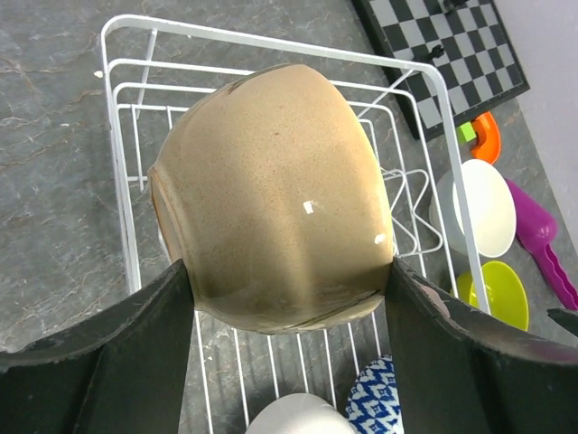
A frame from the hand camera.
From this vantage point, how far off is the spot at pixel (216, 146)? A rough figure will do.
=> Roughly 0.13 m
Compare the depth of the spot at pixel (287, 380) and the spot at pixel (519, 302). Which is farther?
=> The spot at pixel (519, 302)
Depth reading at the spot at pixel (255, 337)? A rough figure will do.
=> Roughly 0.36 m
Estimate the distance that separates the spot at pixel (255, 337) and the spot at pixel (216, 146). A rough figure will do.
=> Roughly 0.27 m
I want to know how far the spot at pixel (149, 309) is from the camera. A rough figure will do.
=> Roughly 0.10 m
What distance is the spot at pixel (192, 190) from the camera at? A rough figure will do.
=> Roughly 0.13 m
depth from camera for the spot at pixel (529, 250)
A rough figure will do.
=> Roughly 0.59 m
Roughly how far is the spot at pixel (529, 250) from the spot at pixel (519, 302) in the actual scene? A rough figure will do.
=> Roughly 0.14 m
